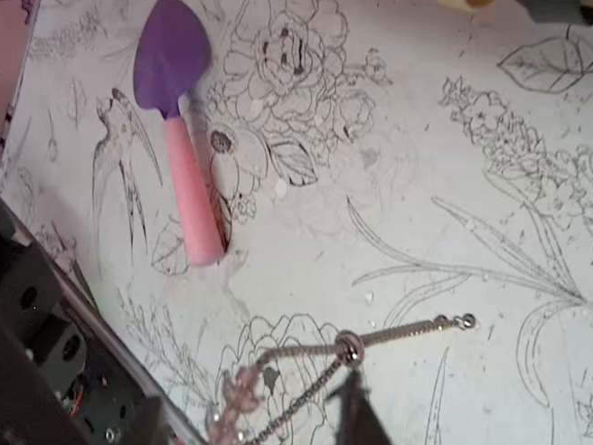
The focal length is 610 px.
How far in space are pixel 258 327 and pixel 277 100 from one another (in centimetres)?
14.4

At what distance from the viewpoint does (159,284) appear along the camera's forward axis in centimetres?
50.3

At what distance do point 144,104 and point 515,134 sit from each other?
10.74 inches

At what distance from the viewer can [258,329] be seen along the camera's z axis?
0.437m

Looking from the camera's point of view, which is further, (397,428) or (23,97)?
(23,97)

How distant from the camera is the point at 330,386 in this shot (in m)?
0.400

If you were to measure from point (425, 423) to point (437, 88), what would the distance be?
0.169 metres

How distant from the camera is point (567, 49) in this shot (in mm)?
300

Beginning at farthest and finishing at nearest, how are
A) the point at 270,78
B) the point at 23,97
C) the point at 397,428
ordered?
the point at 23,97 → the point at 270,78 → the point at 397,428

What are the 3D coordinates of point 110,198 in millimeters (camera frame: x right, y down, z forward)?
(-168, -22, 541)

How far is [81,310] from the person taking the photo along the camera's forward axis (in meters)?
0.570

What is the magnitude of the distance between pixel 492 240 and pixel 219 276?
20.5 centimetres

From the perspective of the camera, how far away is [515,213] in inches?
12.68

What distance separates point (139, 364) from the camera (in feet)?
1.705

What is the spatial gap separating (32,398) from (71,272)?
0.471m

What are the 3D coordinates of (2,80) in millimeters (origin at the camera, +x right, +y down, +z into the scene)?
(-370, -165, 720)

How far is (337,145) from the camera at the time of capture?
0.387 m

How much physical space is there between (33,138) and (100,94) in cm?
13.0

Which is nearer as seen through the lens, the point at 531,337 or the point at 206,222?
the point at 531,337

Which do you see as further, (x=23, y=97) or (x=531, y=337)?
(x=23, y=97)

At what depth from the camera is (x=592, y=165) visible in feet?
0.980

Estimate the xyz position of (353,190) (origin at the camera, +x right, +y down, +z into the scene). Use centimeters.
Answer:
(3.3, -2.1, 38.2)

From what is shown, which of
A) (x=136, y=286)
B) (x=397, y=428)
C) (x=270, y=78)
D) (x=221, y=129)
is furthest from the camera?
(x=136, y=286)
